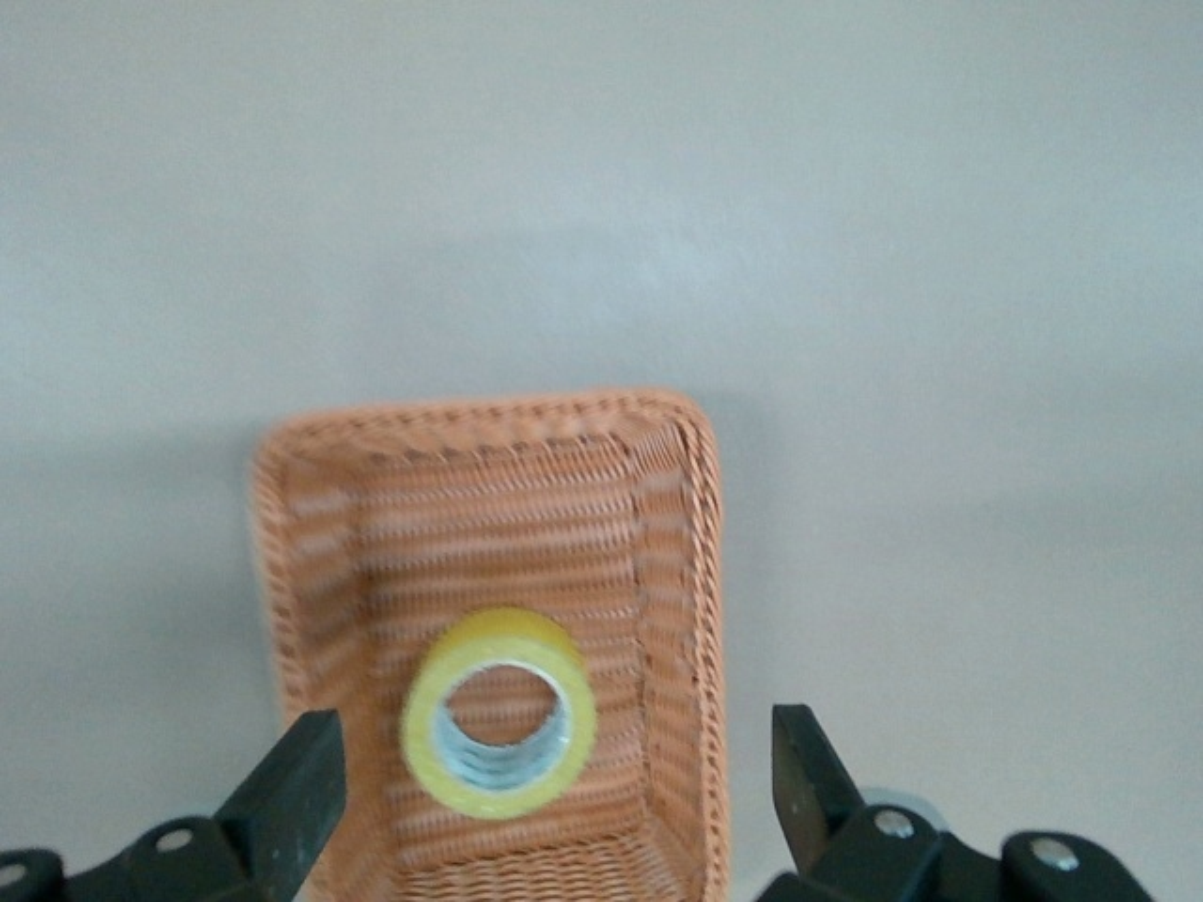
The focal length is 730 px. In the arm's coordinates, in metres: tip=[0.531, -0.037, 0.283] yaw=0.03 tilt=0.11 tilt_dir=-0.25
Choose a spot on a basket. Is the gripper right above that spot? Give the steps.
Basket: at (406, 517)
Going straight down, the gripper lands at: (535, 486)
Error right in the picture ≈ -0.077 m
Error up in the picture ≈ -0.017 m
Picture right, in the arm's axes = (cos(yaw), sin(yaw)) = (cos(0.03), sin(0.03)) = (1.000, 0.030)
Picture up, in the arm's axes = (-sin(yaw), cos(yaw)) = (-0.030, 1.000)
Move = error right · picture right + error up · picture up = -0.077 · (1.000, 0.030) + (-0.017) · (-0.030, 1.000) = (-0.076, -0.019) m
Goal = tip + move = (0.531, -0.037) + (-0.076, -0.019) = (0.455, -0.056) m
Length of the move = √((-0.076)² + (-0.019)²) = 0.078 m
Lined up (within 0.02 m)? 0.078 ≥ 0.02, so no
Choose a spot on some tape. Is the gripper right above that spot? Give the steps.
Tape: at (485, 780)
Going straight down, the gripper lands at: (535, 486)
Error right in the picture ≈ -0.034 m
Error up in the picture ≈ -0.171 m
Picture right, in the arm's axes = (cos(yaw), sin(yaw)) = (cos(0.03), sin(0.03)) = (1.000, 0.030)
Picture up, in the arm's axes = (-sin(yaw), cos(yaw)) = (-0.030, 1.000)
Move = error right · picture right + error up · picture up = -0.034 · (1.000, 0.030) + (-0.171) · (-0.030, 1.000) = (-0.029, -0.172) m
Goal = tip + move = (0.531, -0.037) + (-0.029, -0.172) = (0.502, -0.209) m
Length of the move = √((-0.029)² + (-0.172)²) = 0.174 m
Lined up (within 0.02 m)? 0.174 ≥ 0.02, so no
